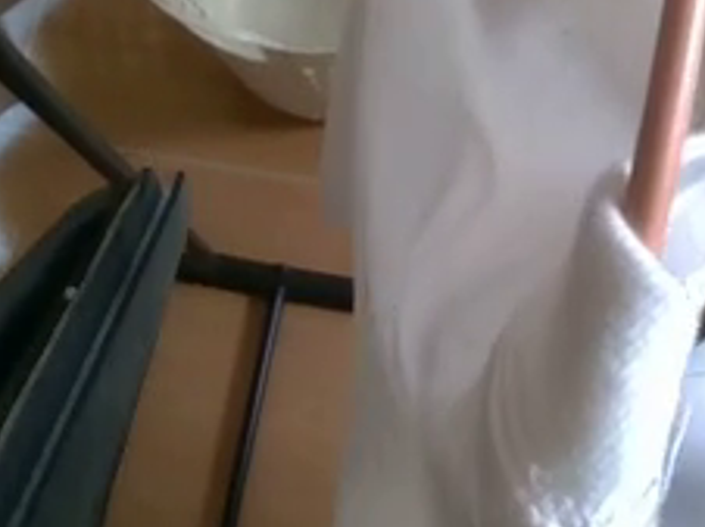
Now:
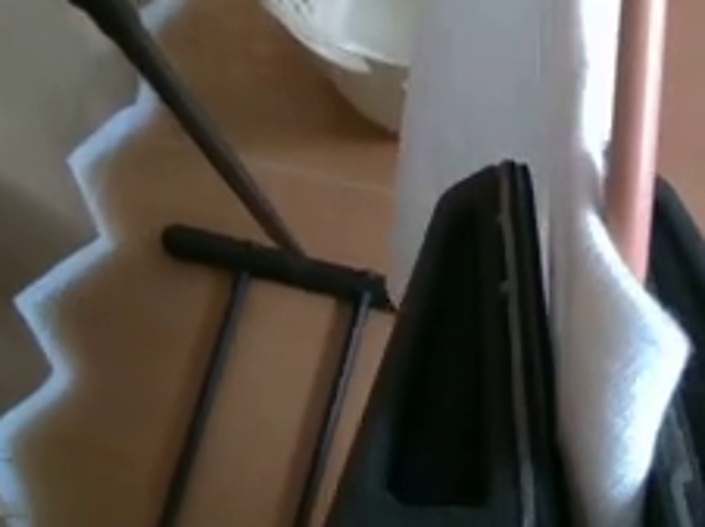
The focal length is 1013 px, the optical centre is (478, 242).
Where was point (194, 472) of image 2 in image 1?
[113, 486]
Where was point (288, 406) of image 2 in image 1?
[207, 411]
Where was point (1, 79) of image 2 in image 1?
out of view
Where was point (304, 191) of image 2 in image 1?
[208, 185]
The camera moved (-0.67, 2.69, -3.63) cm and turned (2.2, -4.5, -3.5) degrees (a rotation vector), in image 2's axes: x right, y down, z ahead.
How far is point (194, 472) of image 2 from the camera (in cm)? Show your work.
In image 1: (113, 486)
Lens distortion: small
Without the rotation = (113, 486) rotated by (-2.2, 4.5, 3.5) degrees = (183, 501)
Disparity in y = 501 - 472 = 29 px
Pixels from centre = 501 - 242 = 259 px
Depth = (focal length · move down - pixels from centre · move ahead) / disparity = (1013 · 2.69 - 259 · (-3.63)) / 29 = (2724.97 - (-940.17)) / 29 = 3665.14 / 29 = 126.4 cm
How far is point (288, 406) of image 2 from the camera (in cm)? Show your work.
In image 1: (207, 411)
Lens distortion: small
Without the rotation = (207, 411) rotated by (-2.2, 4.5, 3.5) degrees = (278, 433)
Disparity in y = 433 - 406 = 27 px
Pixels from centre = 433 - 242 = 191 px
Depth = (focal length · move down - pixels from centre · move ahead) / disparity = (1013 · 2.69 - 191 · (-3.63)) / 27 = (2724.97 - (-693.33)) / 27 = 3418.3 / 27 = 126.6 cm
